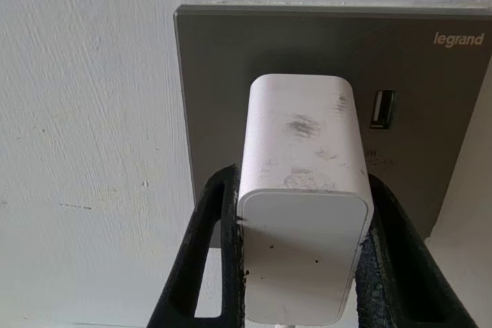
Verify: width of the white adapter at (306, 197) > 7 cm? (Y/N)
N

